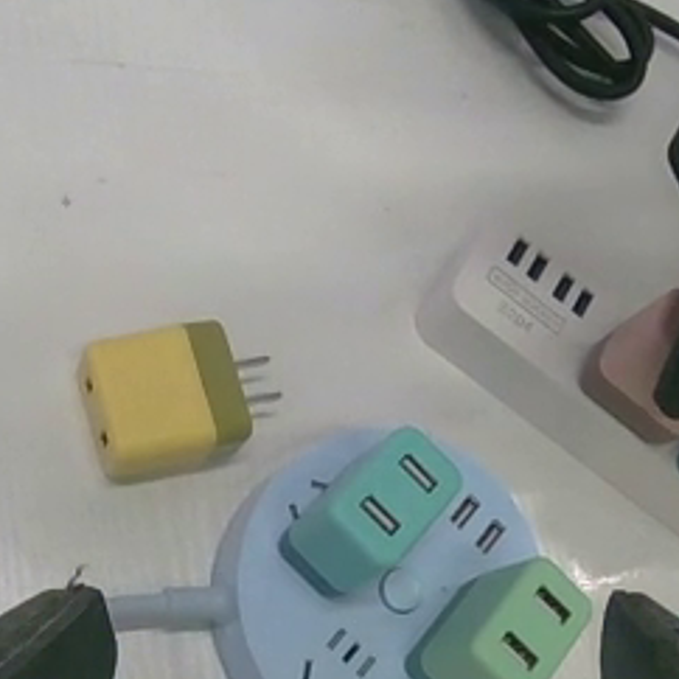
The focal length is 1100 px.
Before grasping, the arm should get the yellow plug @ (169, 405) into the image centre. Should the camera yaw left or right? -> Left.
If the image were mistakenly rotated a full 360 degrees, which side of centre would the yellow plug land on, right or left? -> Left.
